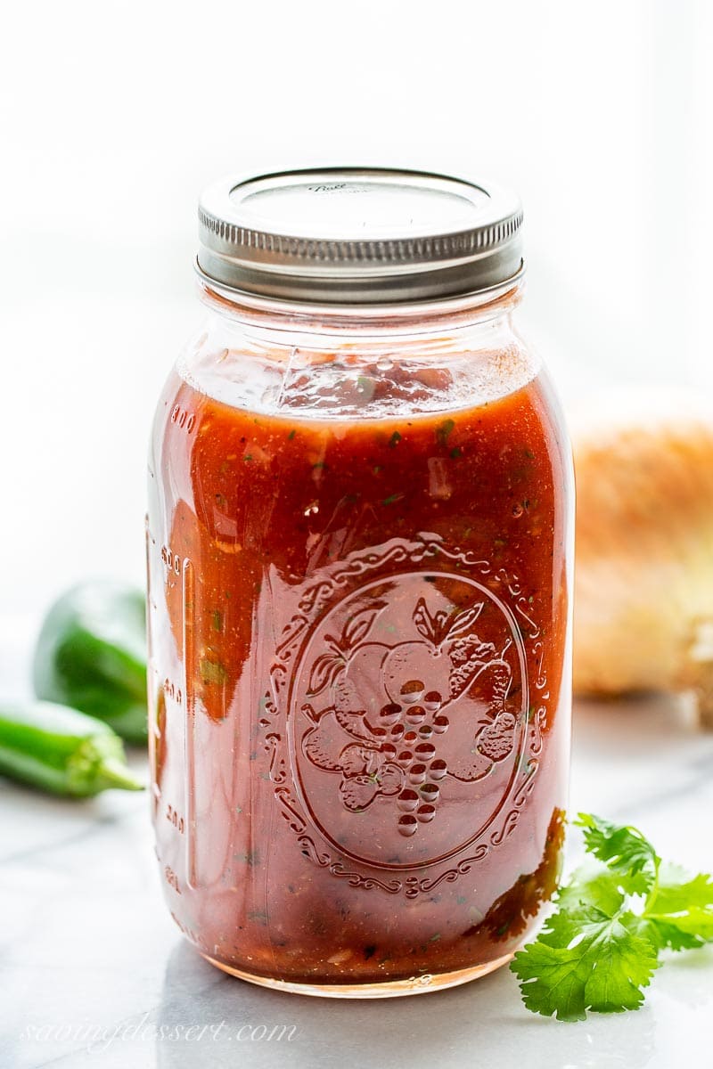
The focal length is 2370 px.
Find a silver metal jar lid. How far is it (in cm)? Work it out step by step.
Position in the image: (358, 237)
Edges: (201, 234), (519, 237)
Apparent span = √((519 - 201)² + (237 - 234)²) = 318 px
Actual span ≈ 7.0 cm
Distance from the camera = focal length · actual span / apparent span = 2370 · 7.0 / 318 = 52.2 cm
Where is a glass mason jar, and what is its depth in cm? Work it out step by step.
Position in the image: (359, 592)
Edges: (359, 175), (359, 990)
Apparent span = 990 - 175 = 815 px
Actual span ≈ 18.5 cm
Distance from the camera = focal length · actual span / apparent span = 2370 · 18.5 / 815 = 53.8 cm
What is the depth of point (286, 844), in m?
0.546
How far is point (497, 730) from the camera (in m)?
0.548
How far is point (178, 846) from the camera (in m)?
0.574
